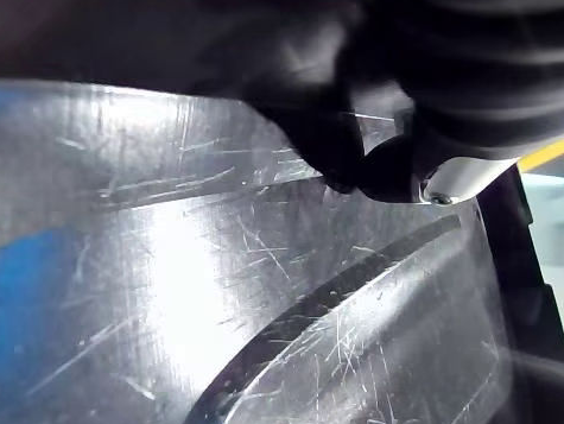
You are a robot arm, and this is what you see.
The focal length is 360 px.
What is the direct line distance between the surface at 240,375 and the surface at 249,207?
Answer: They're about 0.034 m apart.
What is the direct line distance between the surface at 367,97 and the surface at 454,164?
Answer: They're about 0.037 m apart.
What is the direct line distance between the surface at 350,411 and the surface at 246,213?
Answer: They're about 0.056 m apart.
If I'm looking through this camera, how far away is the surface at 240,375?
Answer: Its depth is about 0.071 m.
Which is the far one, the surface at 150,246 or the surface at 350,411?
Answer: The farther one is the surface at 350,411.
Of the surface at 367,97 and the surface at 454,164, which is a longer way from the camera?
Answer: The surface at 367,97, by depth.
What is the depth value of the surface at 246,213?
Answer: I'd say 0.080 m.
